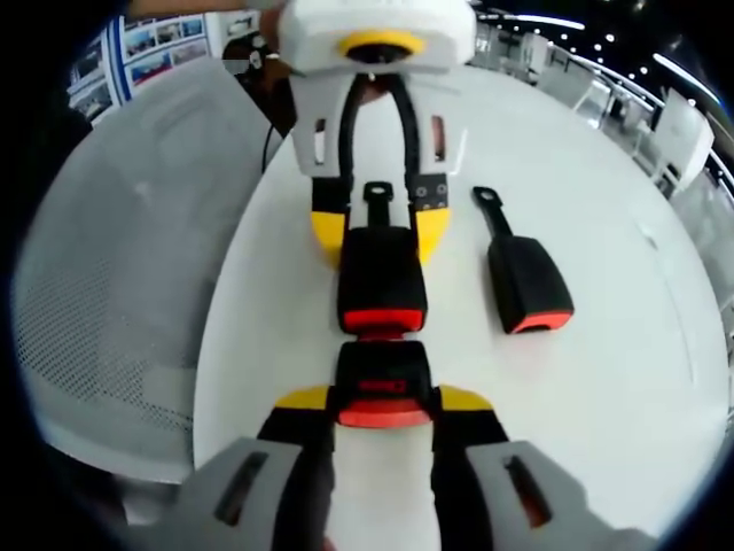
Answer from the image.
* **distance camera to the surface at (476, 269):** 0.18 m
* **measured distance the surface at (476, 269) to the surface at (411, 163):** 0.10 m
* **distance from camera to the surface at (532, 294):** 0.13 m
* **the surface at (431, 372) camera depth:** 0.14 m
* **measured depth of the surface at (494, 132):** 0.33 m
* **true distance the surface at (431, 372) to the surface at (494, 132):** 0.41 m
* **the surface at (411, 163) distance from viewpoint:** 0.12 m
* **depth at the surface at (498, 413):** 0.12 m
